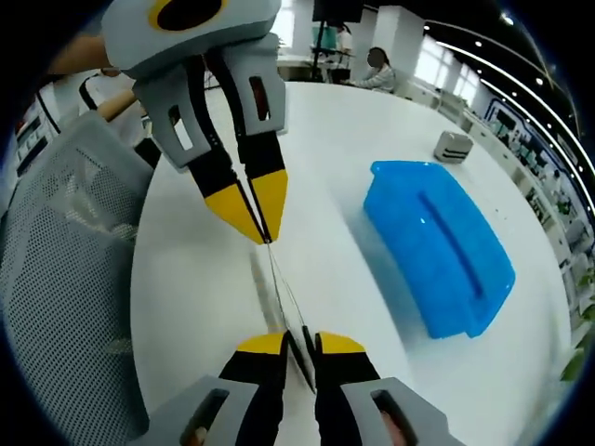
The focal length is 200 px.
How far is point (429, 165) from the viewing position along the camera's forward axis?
181 millimetres

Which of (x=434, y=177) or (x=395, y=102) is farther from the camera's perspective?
(x=395, y=102)

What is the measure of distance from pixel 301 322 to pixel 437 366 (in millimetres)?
129

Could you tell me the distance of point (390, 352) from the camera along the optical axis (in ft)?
0.393

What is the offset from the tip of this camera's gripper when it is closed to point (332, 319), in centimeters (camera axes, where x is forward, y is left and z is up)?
(0.8, -2.0, 0.2)

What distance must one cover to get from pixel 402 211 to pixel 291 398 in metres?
0.161

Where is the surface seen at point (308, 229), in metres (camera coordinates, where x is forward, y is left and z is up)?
(0.176, -0.007, 0.007)

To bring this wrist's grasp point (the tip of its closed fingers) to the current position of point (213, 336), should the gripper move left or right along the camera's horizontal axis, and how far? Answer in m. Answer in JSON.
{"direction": "left", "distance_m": 0.066}

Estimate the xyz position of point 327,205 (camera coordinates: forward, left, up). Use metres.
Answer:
(0.195, -0.028, 0.032)

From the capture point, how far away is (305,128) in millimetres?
293

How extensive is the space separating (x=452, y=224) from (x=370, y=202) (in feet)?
0.376

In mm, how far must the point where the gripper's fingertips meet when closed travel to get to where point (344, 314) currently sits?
31

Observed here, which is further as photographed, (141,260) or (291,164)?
(291,164)

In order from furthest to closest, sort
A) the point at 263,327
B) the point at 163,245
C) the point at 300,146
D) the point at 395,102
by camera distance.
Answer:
the point at 395,102, the point at 300,146, the point at 163,245, the point at 263,327

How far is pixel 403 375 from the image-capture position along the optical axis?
0.108 metres

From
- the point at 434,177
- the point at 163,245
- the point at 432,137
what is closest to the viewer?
the point at 163,245

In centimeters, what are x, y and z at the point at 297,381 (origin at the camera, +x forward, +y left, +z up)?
(10.6, 0.1, -9.7)

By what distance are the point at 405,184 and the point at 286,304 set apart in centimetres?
17.7

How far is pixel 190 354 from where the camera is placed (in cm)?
10.7

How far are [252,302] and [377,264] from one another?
0.358 ft

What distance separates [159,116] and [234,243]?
0.117 m

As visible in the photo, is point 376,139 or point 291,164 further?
point 376,139

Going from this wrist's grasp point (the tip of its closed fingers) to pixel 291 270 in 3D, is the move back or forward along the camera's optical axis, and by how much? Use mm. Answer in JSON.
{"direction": "forward", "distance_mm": 27}

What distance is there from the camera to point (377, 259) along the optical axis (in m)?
0.165

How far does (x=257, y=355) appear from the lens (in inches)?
2.89

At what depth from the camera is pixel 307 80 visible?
1835 millimetres

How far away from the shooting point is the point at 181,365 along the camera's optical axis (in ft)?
0.329
